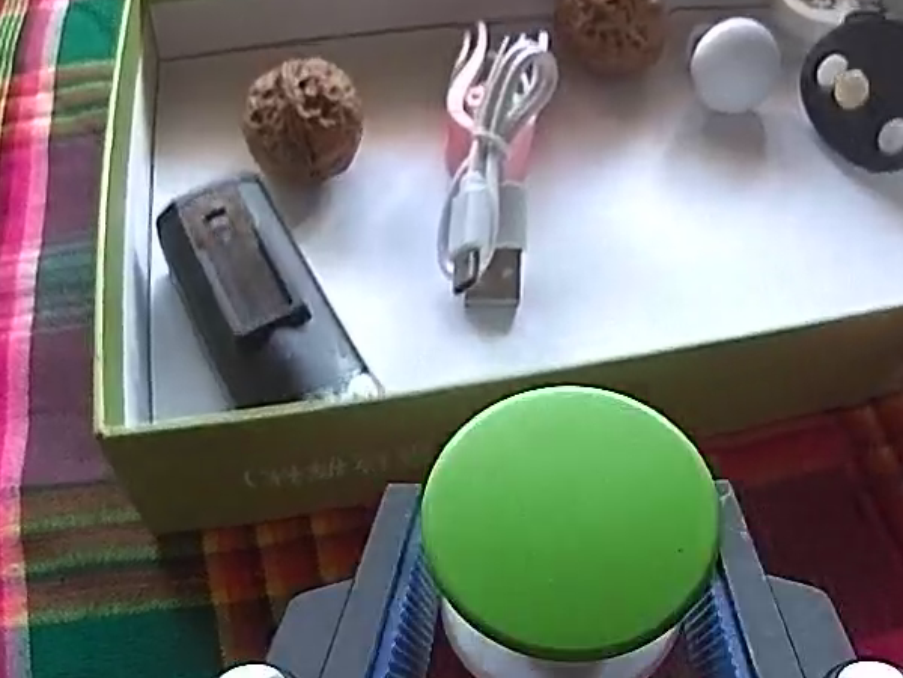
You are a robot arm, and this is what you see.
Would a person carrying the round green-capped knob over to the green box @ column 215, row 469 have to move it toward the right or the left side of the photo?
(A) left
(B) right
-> A
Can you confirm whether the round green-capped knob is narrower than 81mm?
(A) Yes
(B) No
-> A
